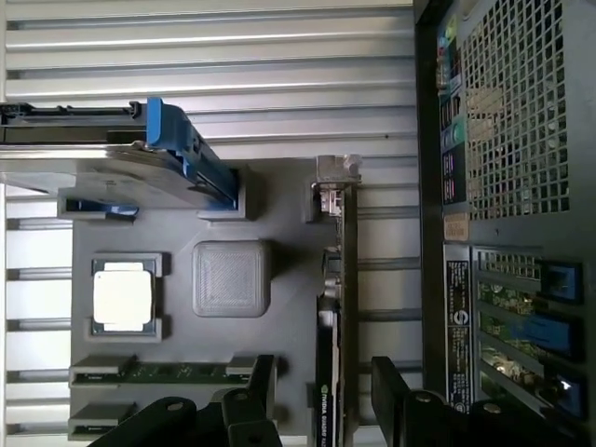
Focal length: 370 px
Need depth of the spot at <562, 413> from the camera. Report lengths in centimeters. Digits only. 13.9
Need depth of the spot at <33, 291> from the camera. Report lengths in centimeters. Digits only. 28.2
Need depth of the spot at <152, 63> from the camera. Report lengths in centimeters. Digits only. 28.9
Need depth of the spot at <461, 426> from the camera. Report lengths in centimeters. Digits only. 8.8
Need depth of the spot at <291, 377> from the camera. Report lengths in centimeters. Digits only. 27.2
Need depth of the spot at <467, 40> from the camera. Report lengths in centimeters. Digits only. 21.8
